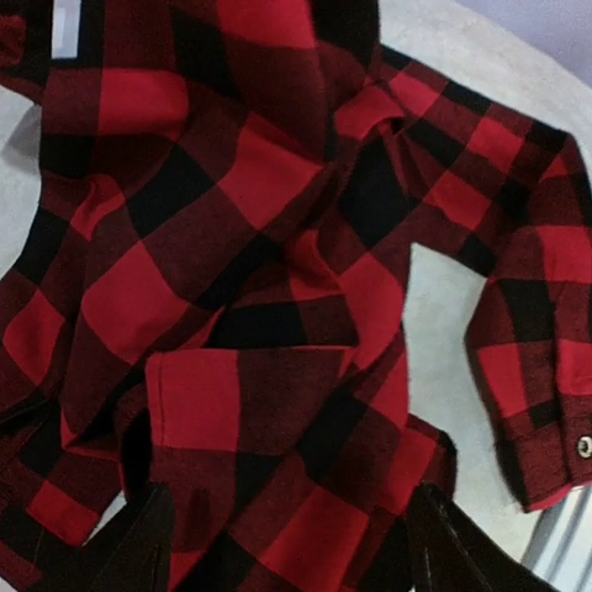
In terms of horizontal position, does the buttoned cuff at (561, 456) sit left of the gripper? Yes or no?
No.
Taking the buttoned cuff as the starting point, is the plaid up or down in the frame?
up
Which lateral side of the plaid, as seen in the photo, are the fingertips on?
right
